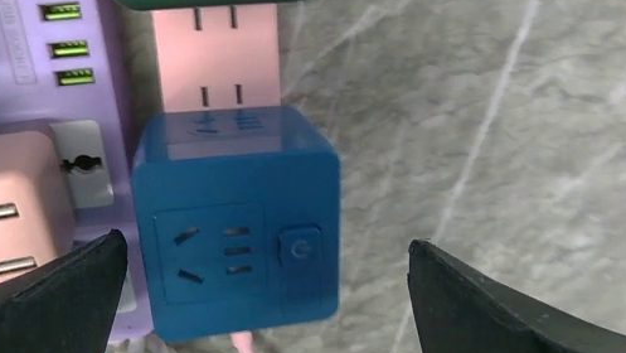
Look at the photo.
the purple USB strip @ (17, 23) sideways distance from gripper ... 0.083 m left.
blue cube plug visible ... True.
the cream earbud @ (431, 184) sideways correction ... Not found.
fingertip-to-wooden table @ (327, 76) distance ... Not in the image.
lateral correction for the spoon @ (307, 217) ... Not in the image.
